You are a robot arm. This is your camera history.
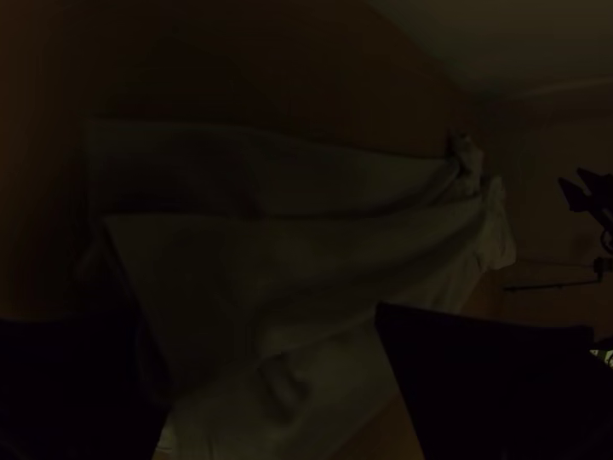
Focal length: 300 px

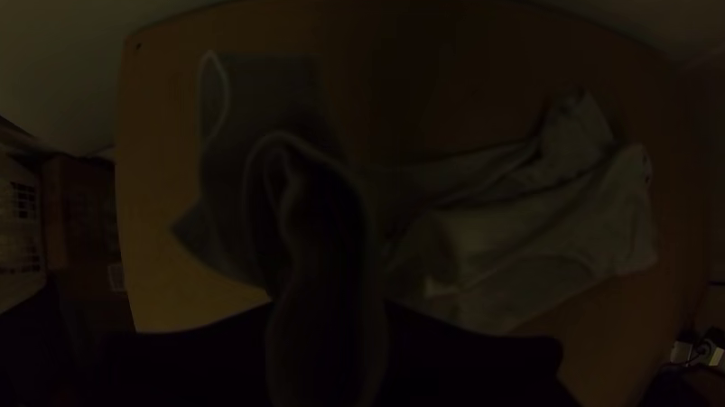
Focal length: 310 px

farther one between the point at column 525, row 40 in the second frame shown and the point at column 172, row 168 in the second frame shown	The point at column 525, row 40 in the second frame shown
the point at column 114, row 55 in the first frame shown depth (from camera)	89 mm
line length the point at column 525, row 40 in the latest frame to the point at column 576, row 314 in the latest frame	362 mm
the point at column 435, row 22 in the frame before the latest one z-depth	388 mm
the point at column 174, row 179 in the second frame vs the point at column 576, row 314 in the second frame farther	The point at column 576, row 314 in the second frame
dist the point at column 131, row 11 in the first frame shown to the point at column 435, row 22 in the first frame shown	506 mm
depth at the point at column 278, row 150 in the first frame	150 mm
